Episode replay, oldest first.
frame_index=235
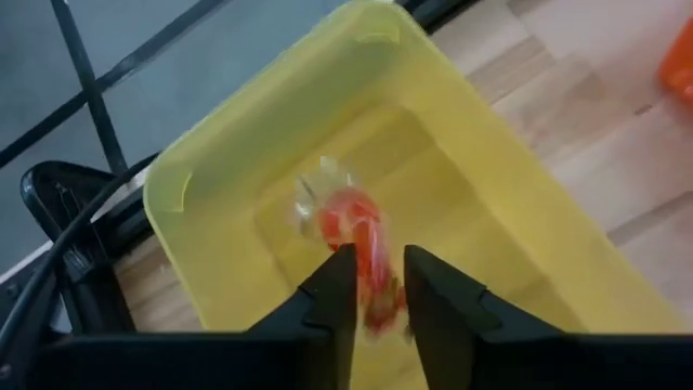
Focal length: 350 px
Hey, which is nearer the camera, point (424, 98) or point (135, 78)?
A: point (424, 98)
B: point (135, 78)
A
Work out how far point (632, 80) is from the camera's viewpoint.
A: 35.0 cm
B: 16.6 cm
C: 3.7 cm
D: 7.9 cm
B
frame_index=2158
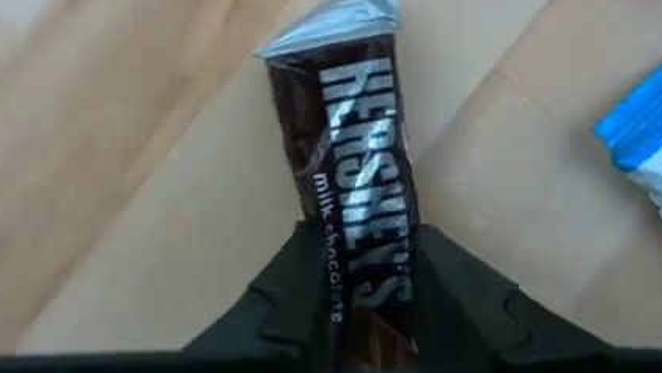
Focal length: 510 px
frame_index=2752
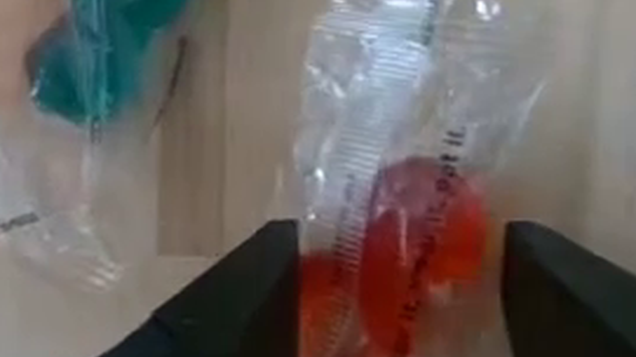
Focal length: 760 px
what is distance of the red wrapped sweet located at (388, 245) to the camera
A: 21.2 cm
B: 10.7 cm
B
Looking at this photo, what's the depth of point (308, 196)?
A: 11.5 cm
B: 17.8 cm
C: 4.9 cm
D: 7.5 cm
A
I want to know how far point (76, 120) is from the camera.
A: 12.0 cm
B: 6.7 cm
A
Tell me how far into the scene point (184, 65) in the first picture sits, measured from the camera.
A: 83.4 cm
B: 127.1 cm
B
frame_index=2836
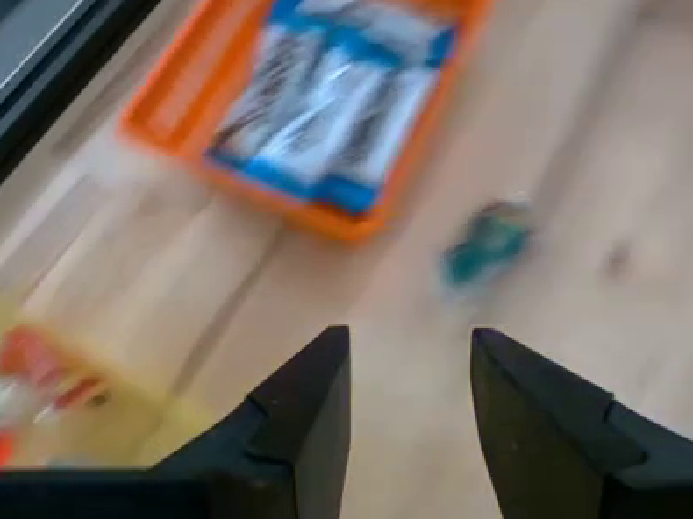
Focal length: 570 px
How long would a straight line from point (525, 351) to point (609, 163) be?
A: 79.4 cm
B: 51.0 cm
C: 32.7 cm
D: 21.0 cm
D
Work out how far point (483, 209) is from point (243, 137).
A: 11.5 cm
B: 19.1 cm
A
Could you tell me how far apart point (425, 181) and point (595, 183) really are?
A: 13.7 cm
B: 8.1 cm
B
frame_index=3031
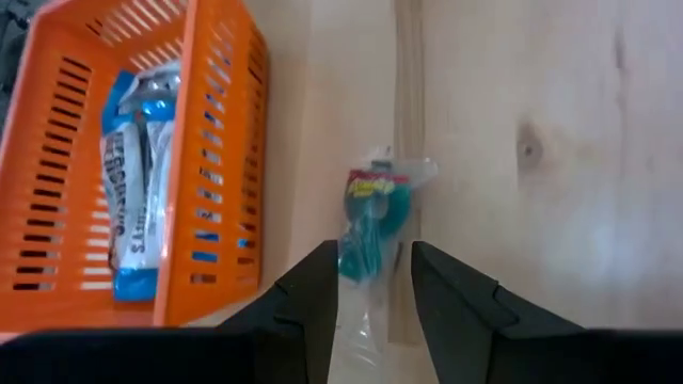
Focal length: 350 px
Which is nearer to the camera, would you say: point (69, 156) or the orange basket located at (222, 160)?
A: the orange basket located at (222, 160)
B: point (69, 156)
A
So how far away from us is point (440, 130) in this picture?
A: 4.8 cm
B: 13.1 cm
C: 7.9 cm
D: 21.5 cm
B
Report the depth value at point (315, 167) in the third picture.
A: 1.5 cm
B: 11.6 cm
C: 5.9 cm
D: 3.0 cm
B
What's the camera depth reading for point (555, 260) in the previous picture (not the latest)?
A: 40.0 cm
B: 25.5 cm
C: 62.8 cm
B
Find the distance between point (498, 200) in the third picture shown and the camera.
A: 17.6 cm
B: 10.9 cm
B
